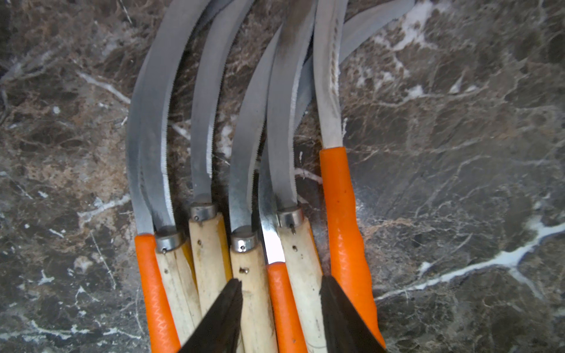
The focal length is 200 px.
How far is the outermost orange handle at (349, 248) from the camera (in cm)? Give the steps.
Actual size ~ 2.2 cm
Edges: (330, 252), (364, 246)
Size in the image = sqrt((364 - 330)**2 + (252 - 246)**2) = 35 px
Distance from the camera = focal length * actual size / size in the image = 200 * 2.2 / 35 = 12.6 cm
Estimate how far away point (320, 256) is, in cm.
14.1
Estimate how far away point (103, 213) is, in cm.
13.8
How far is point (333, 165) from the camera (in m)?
0.113
